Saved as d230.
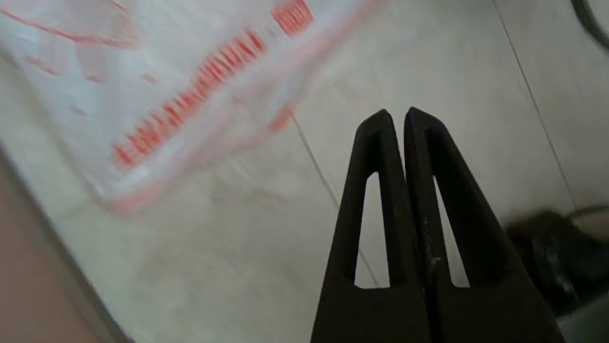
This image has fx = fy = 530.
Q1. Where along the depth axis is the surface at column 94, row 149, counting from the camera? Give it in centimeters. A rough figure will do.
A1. Roughly 56 cm from the viewpoint.

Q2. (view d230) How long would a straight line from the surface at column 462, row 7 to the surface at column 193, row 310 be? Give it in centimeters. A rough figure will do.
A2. That's roughly 51 cm.

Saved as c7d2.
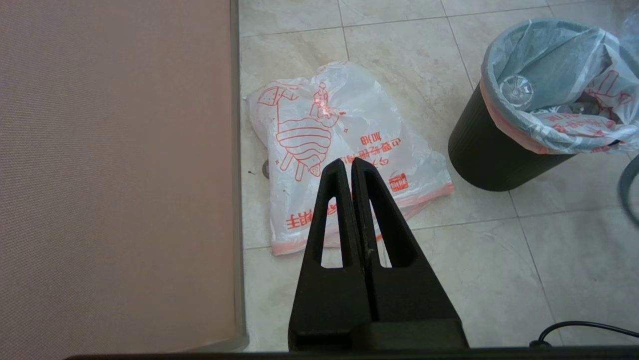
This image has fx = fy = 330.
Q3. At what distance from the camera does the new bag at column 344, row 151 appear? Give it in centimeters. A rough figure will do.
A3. 74 cm or so.

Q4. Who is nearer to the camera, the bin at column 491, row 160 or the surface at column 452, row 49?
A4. The bin at column 491, row 160 is closer.

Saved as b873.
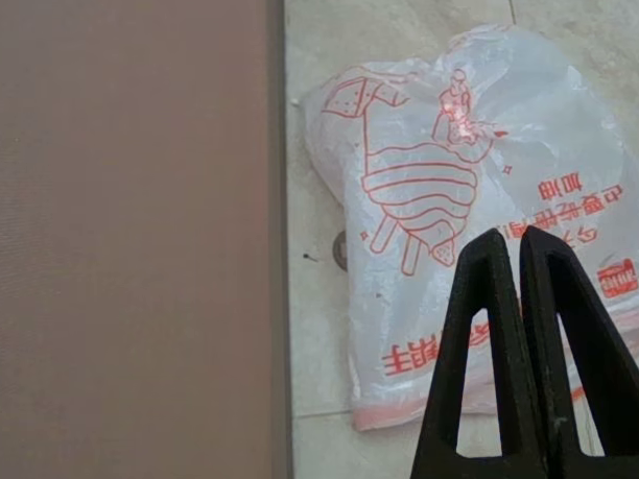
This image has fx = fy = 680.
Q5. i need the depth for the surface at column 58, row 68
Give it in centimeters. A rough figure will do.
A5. 41 cm from the camera.

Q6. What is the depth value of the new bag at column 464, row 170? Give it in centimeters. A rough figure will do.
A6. I'd estimate 73 cm.

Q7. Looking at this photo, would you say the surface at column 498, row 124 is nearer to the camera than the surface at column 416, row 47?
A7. yes

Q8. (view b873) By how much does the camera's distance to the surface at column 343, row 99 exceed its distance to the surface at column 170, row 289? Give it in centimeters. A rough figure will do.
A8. The surface at column 343, row 99 is 28 cm farther back.

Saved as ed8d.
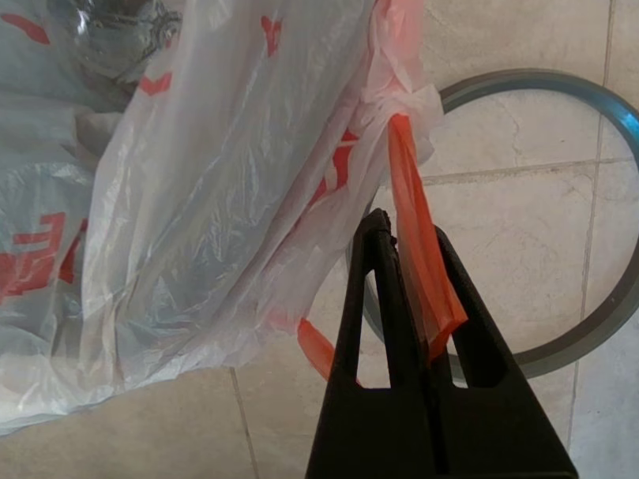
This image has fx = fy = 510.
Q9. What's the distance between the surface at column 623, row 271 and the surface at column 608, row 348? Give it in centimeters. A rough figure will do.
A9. I get 8 cm.

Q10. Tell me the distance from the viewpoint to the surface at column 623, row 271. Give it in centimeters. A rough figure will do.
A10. It's about 41 cm away.

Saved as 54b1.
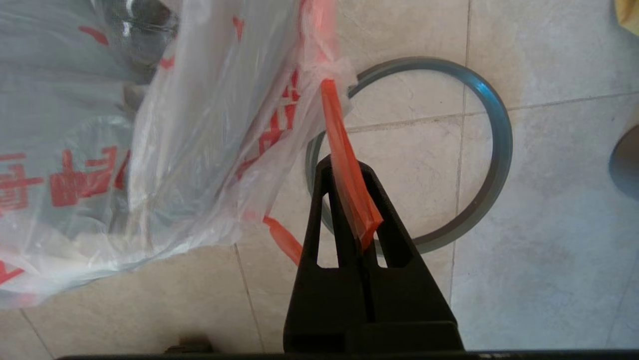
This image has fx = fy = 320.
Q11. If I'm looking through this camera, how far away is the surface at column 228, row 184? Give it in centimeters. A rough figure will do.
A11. I'd estimate 10 cm.

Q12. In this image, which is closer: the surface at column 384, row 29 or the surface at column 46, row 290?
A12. I'd say the surface at column 46, row 290.

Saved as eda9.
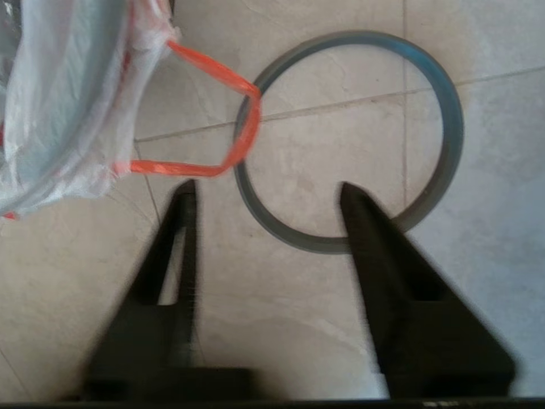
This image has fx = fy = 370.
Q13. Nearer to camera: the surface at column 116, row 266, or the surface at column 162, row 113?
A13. The surface at column 162, row 113 is in front.

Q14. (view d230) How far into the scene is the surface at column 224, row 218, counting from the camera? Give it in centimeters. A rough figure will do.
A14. Around 67 cm.

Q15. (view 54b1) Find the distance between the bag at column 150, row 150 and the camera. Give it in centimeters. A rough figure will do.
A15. Its depth is about 10 cm.

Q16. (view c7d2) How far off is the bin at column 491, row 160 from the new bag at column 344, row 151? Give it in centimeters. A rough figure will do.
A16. 30 cm

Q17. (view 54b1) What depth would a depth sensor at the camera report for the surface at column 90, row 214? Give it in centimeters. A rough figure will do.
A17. Maybe 10 cm.

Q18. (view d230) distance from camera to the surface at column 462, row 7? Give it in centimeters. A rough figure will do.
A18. That's 68 cm.

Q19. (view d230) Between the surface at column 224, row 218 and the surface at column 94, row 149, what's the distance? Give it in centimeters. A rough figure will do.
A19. Around 18 cm.

